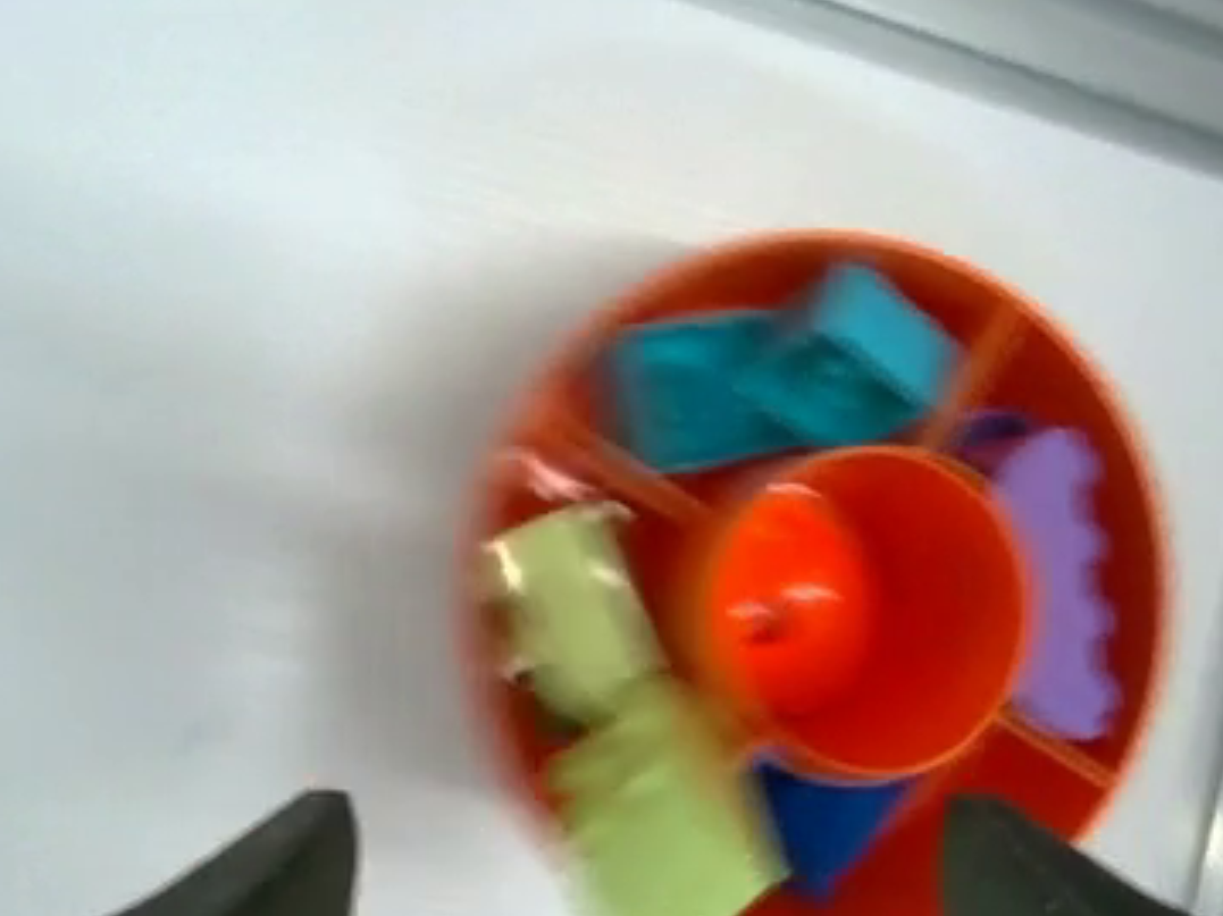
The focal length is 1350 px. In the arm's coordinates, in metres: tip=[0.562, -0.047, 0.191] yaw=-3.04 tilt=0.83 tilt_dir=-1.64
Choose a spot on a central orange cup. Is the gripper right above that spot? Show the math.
Central orange cup: pixel (860, 594)
Where the gripper would land: (537, 704)
Error right in the picture ~ 0.077 m
Error up in the picture ~ 0.021 m
Picture right, in the arm's axes = (cos(yaw), sin(yaw)) = (cos(-3.04), sin(-3.04)) = (-0.995, -0.101)
Picture up, in the arm's axes = (-sin(yaw), cos(yaw)) = (0.101, -0.995)
Move = error right * picture right + error up * picture up = 0.077 * (-0.995, -0.101) + 0.021 * (0.101, -0.995) = (-0.074, -0.029) m
Target = tip + move = (0.562, -0.047) + (-0.074, -0.029) = (0.488, -0.076) m
Length of the move = sqrt((-0.074)**2 + (-0.029)**2) = 0.079 m
Lined up (within 0.02 m)? 0.079 >= 0.02, so no
